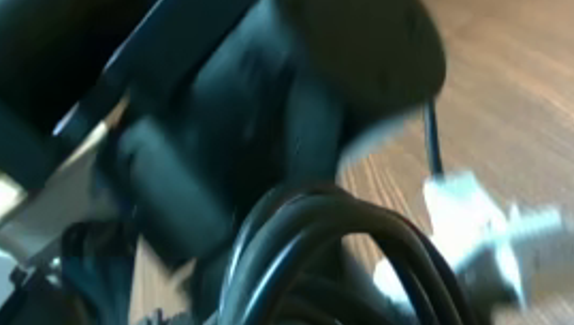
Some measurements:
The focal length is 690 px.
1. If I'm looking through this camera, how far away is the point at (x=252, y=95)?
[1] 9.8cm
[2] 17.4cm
2
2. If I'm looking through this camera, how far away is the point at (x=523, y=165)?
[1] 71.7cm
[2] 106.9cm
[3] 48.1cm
3
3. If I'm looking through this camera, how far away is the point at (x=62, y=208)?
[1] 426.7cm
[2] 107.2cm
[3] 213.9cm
3
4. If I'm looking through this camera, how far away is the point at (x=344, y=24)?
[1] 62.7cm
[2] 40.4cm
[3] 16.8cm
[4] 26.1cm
3
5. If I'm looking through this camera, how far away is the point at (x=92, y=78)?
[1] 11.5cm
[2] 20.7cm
2
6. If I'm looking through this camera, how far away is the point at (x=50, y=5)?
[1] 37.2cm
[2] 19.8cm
2
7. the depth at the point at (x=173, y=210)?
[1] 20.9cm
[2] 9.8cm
1
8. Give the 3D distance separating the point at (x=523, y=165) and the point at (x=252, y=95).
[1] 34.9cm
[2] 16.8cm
1
